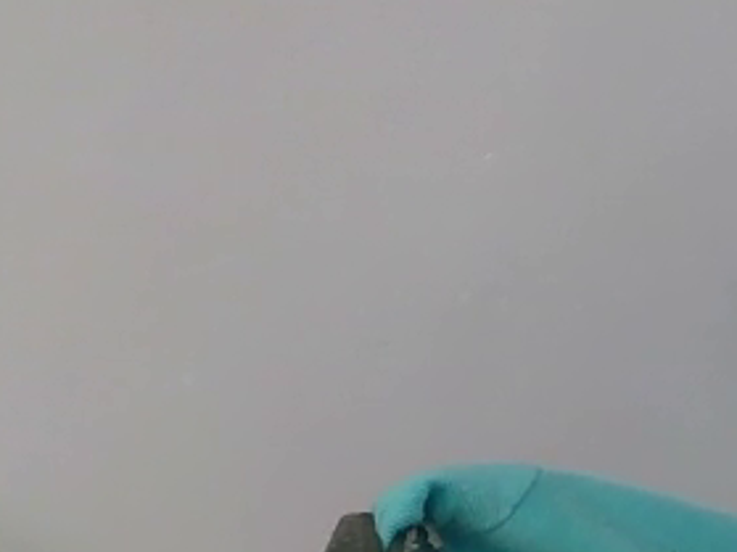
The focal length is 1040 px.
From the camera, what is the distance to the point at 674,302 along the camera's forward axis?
0.447 meters

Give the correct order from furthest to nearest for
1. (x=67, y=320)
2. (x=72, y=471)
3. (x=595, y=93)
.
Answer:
(x=72, y=471) > (x=67, y=320) > (x=595, y=93)

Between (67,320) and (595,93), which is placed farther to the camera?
(67,320)

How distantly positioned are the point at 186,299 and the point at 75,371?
80 mm

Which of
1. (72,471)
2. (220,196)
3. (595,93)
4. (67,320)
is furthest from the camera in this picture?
(72,471)

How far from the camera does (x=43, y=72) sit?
431 millimetres

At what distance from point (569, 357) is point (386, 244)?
0.100 meters

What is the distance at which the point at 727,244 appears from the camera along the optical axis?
42.8cm

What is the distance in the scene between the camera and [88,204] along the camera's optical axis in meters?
0.463

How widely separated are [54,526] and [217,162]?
273mm

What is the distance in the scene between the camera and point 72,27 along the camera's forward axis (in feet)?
1.376

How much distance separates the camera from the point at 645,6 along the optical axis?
15.00 inches

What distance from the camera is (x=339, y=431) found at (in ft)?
1.701

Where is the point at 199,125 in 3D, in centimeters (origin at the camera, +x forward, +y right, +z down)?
(43.4, -6.9, -6.0)

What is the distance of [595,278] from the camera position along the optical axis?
1.463 feet

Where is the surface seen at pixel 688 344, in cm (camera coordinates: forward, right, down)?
(45.9, 14.3, 3.1)

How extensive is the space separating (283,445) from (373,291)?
4.35 inches

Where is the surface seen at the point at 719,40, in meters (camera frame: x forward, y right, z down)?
(0.383, 0.127, -0.084)

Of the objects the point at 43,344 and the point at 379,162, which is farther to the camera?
the point at 43,344

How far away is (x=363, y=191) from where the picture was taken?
0.440m

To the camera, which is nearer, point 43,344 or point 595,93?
point 595,93

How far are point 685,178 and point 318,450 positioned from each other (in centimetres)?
22.9

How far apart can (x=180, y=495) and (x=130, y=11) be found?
0.266 m
